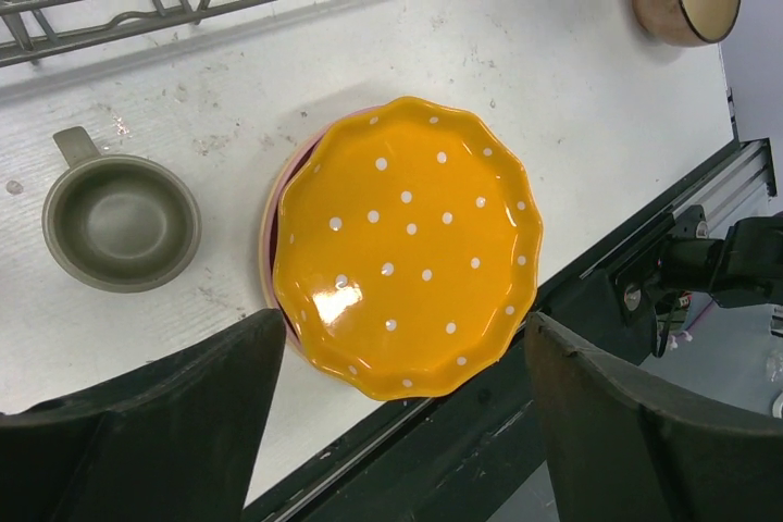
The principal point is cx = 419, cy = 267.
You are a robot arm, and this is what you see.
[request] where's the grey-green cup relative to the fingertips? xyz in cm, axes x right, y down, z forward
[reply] (-16.1, -4.5, 11.2)
